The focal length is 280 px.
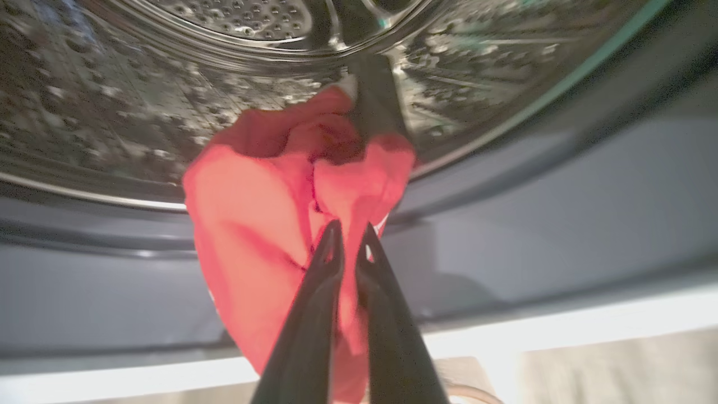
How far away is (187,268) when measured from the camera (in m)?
0.17

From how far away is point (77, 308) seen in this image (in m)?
0.15

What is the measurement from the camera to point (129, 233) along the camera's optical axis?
6.48 inches

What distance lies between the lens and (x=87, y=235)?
0.519 feet

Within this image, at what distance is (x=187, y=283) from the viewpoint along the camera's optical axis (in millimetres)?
166

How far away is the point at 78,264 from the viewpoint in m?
0.15

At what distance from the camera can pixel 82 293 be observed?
15.0 centimetres

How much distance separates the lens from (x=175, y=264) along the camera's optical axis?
169mm

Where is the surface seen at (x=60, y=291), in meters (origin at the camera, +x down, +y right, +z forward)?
(0.044, -0.169, 0.146)

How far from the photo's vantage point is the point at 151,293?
160 mm
